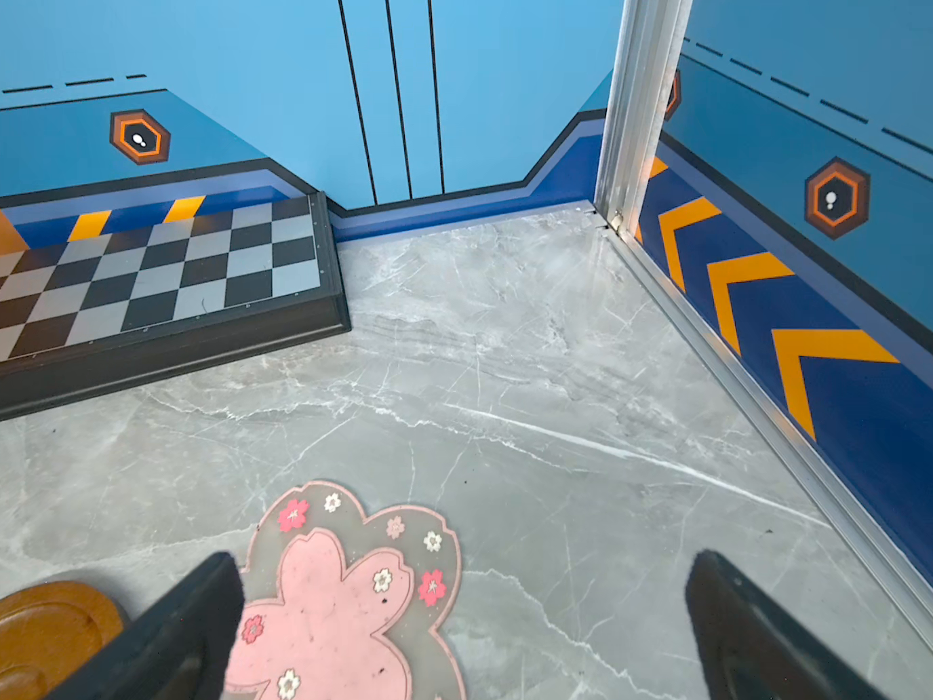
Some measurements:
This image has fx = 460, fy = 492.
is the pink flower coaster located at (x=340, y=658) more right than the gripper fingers no
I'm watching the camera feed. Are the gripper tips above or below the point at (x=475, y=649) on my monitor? In the photo, the gripper tips are above the point at (x=475, y=649).
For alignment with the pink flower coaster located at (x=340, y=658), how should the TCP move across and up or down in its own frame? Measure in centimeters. The sideways and vertical offset from the gripper's axis to the pink flower coaster located at (x=340, y=658) is 6cm to the left and 15cm down.
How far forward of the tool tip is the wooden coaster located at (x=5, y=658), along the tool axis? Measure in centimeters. Moving straight along its axis, the tool tip reaches the level of the wooden coaster located at (x=5, y=658) after 7cm.
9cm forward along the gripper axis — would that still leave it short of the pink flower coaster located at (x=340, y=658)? no
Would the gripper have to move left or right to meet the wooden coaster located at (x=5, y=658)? To line up with the wooden coaster located at (x=5, y=658), the gripper must shift left.
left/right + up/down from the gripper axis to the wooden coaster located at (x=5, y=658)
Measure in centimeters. The sideways and vertical offset from the gripper's axis to the wooden coaster located at (x=5, y=658) is 22cm to the left and 15cm down.
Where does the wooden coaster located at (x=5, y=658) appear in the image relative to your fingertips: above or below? The wooden coaster located at (x=5, y=658) appears below the fingertips in the image.
